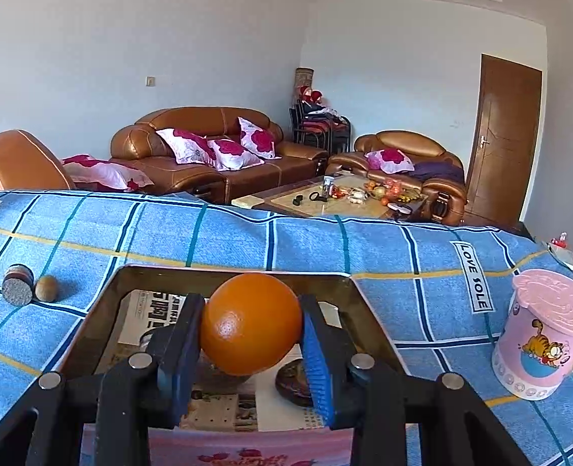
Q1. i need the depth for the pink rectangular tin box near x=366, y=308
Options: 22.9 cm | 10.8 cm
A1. 22.9 cm

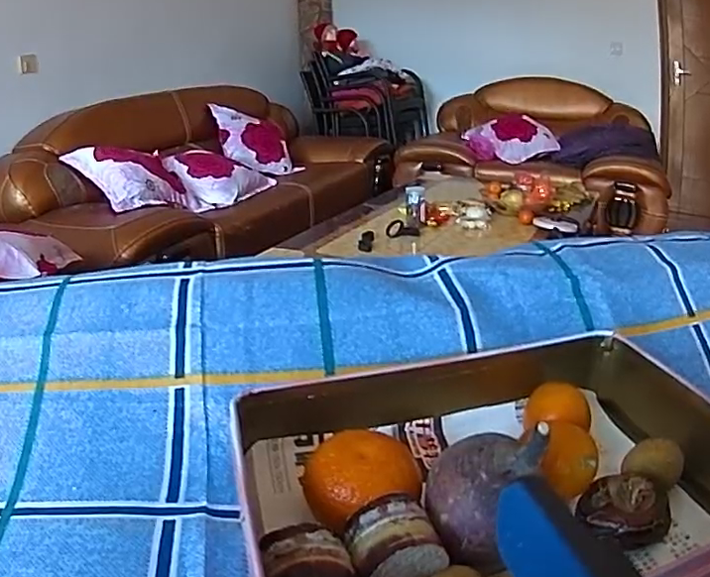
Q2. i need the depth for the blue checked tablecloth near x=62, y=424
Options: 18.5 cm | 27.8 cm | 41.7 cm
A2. 27.8 cm

